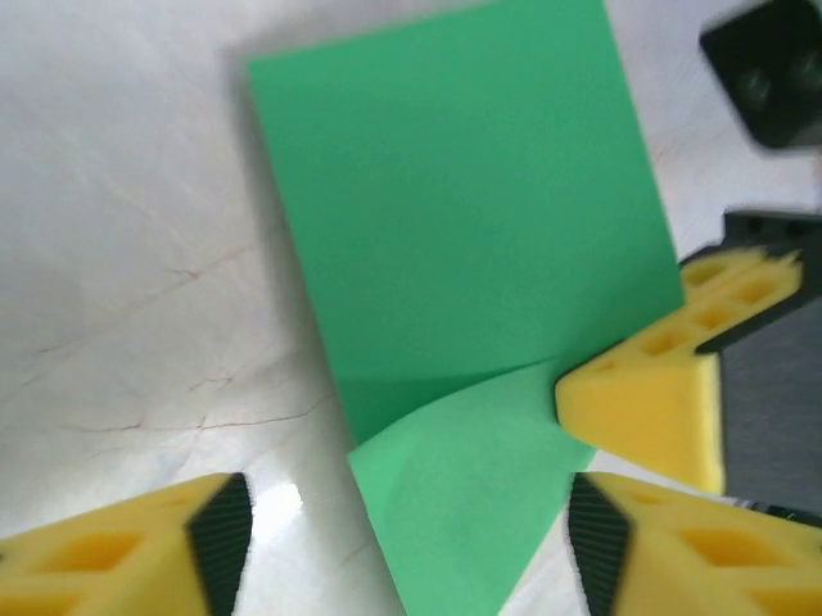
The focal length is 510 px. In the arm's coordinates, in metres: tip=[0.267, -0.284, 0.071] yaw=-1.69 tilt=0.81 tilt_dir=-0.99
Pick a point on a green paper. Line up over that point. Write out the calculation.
Green paper: pixel (464, 484)
Where the gripper would land: (267, 441)
Error right in the picture ≈ 0.041 m
Error up in the picture ≈ -0.011 m
Picture right, in the arm's axes = (cos(yaw), sin(yaw)) = (cos(-1.69), sin(-1.69)) = (-0.119, -0.993)
Picture up, in the arm's axes = (-sin(yaw), cos(yaw)) = (0.993, -0.119)
Move = error right × picture right + error up × picture up = 0.041 × (-0.119, -0.993) + (-0.011) × (0.993, -0.119) = (-0.016, -0.039) m
Goal = tip + move = (0.267, -0.284) + (-0.016, -0.039) = (0.251, -0.323) m
Distance to move = √((-0.016)² + (-0.039)²) = 0.042 m
Already lined up (within 0.02 m)? 0.042 ≥ 0.02, so no
